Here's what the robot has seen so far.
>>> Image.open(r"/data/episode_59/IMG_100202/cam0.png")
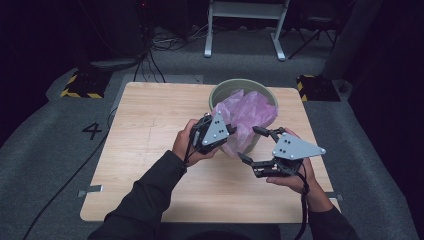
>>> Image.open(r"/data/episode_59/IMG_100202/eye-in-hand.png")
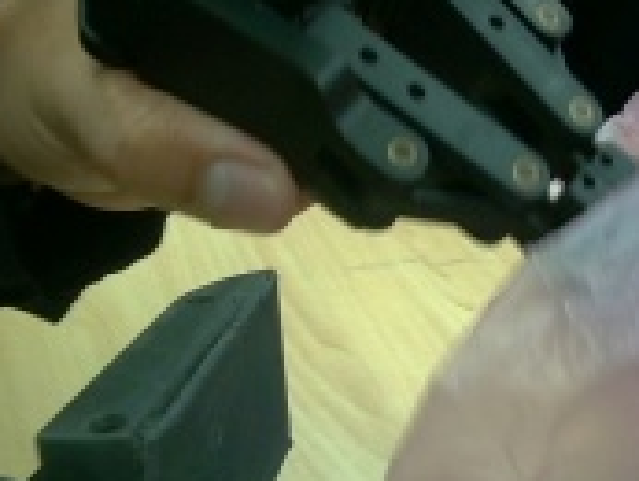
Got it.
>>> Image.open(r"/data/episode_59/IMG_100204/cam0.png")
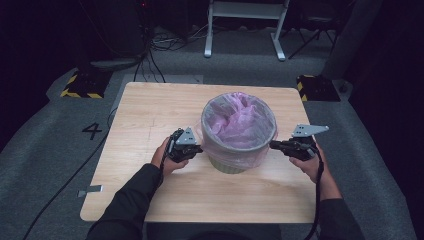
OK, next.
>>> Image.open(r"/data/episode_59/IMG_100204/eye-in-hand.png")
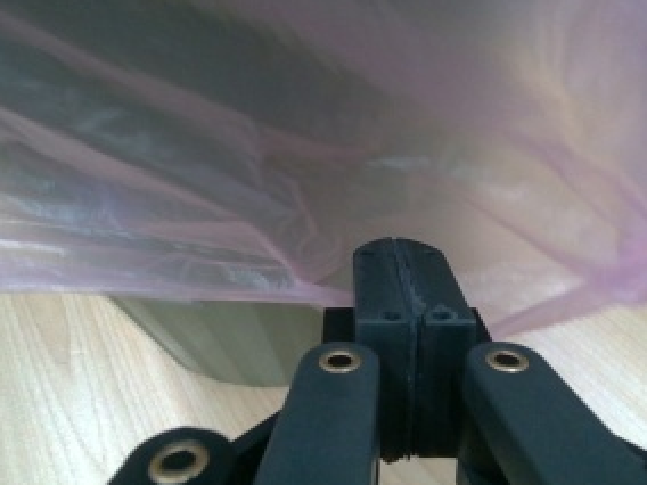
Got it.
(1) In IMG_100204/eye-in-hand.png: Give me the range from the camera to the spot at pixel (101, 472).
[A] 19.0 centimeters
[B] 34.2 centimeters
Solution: [A]
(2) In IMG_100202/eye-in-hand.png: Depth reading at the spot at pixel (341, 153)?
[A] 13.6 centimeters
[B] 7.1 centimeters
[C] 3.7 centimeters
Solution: [A]
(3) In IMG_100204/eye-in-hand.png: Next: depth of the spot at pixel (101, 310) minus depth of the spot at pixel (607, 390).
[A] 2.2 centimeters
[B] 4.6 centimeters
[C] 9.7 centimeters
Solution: [B]
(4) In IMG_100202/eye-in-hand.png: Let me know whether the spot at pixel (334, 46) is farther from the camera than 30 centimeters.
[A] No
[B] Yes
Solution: [A]
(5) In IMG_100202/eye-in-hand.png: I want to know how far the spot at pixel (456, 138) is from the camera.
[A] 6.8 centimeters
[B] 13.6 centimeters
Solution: [B]
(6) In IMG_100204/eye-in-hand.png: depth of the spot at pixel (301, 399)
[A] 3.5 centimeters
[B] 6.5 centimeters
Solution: [B]
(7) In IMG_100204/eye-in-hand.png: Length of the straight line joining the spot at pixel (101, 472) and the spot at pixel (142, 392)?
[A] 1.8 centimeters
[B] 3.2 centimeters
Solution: [B]
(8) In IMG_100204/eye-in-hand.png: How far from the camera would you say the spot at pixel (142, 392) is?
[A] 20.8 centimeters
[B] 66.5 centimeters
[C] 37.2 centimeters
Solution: [A]
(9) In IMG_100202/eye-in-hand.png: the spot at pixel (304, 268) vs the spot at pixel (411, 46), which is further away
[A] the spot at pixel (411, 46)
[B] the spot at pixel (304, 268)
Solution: [B]
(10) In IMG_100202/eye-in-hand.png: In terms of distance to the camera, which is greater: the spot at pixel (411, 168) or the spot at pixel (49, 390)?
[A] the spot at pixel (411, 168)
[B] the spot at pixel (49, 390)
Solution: [B]
